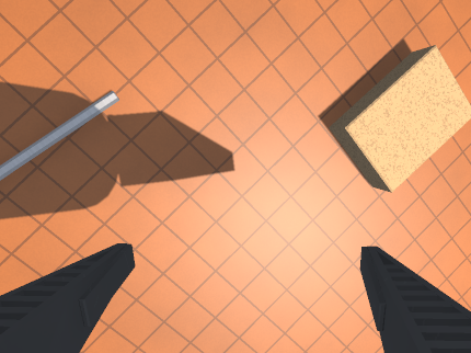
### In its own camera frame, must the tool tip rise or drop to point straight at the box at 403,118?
Up.

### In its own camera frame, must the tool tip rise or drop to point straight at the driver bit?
Up.

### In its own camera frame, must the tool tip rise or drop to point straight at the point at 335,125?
Up.

